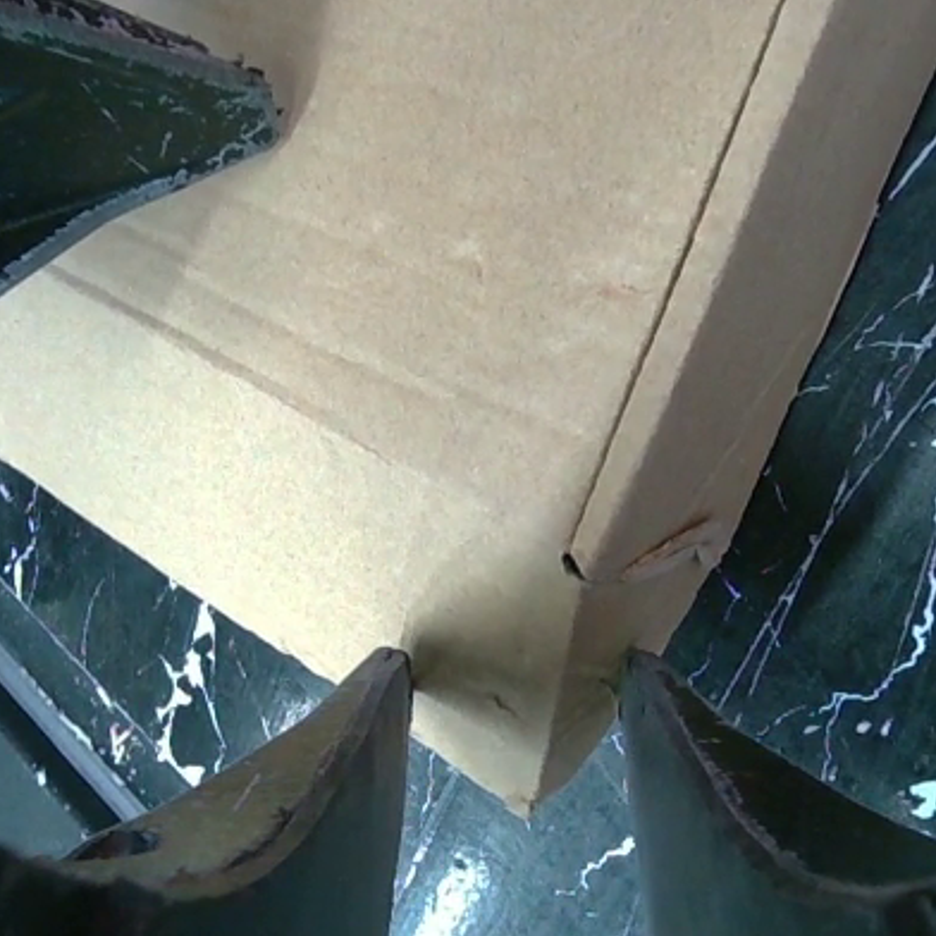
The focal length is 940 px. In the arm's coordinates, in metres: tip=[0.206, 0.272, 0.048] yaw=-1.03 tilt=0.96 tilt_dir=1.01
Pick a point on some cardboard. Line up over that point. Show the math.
Cardboard: at (433, 383)
Spot straight below the gripper: (518, 676)
Offset right in the image ~ 0.000 m
Offset up in the image ~ 0.043 m
Image right, in the arm's axes = (cos(yaw), sin(yaw)) = (cos(-1.03), sin(-1.03)) = (0.515, -0.857)
Image up, in the arm's axes = (-sin(yaw), cos(yaw)) = (0.857, 0.515)
Move = offset right * image right + offset up * image up = 0.000 * (0.515, -0.857) + 0.043 * (0.857, 0.515) = (0.037, 0.022) m
Target = tip + move = (0.206, 0.272) + (0.037, 0.022) = (0.243, 0.294) m
Distance to move = sqrt(0.037**2 + 0.022**2) = 0.043 m
Lined up to begin with (within 0.02 m)? 0.043 >= 0.02, so no
